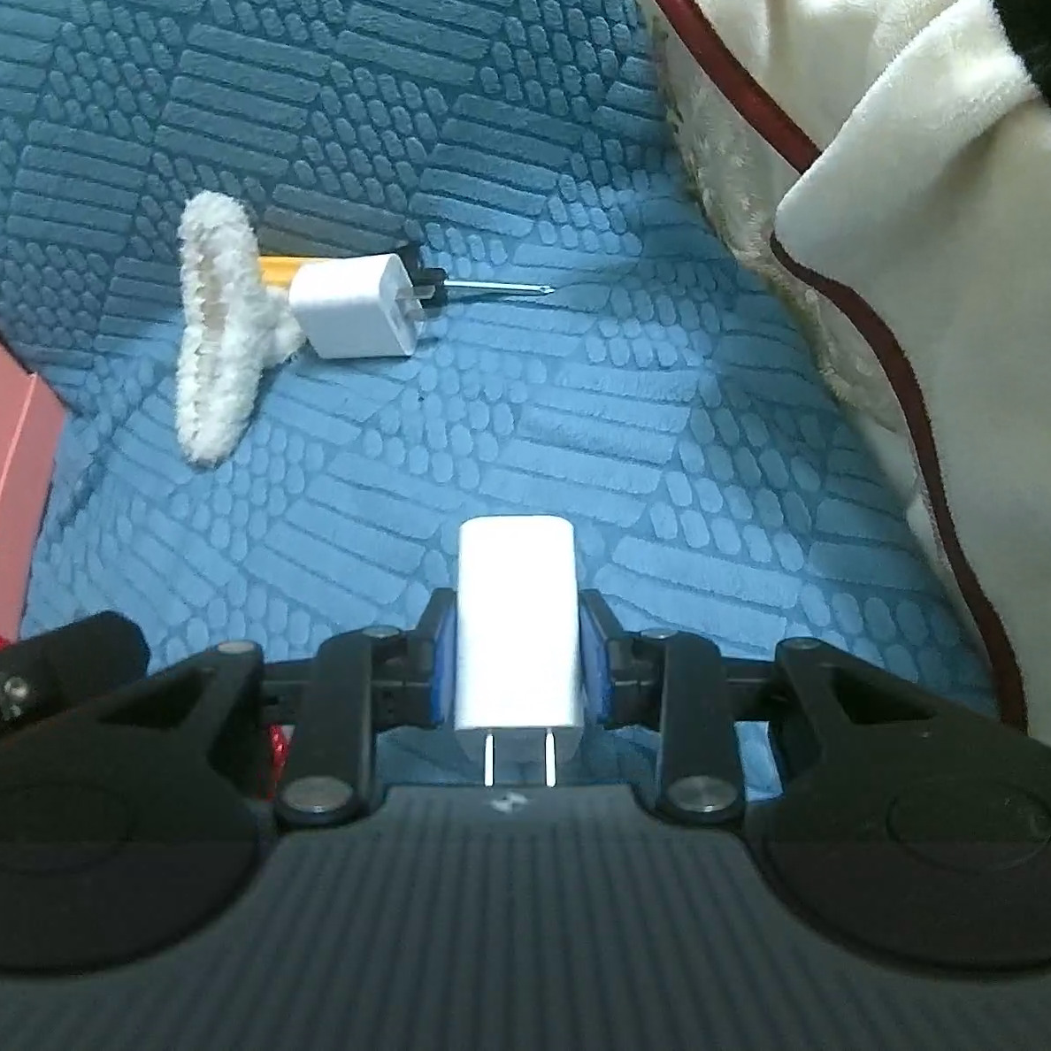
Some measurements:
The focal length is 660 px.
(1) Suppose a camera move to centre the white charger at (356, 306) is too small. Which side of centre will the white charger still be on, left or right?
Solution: Left
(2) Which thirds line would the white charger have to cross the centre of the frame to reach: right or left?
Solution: Right
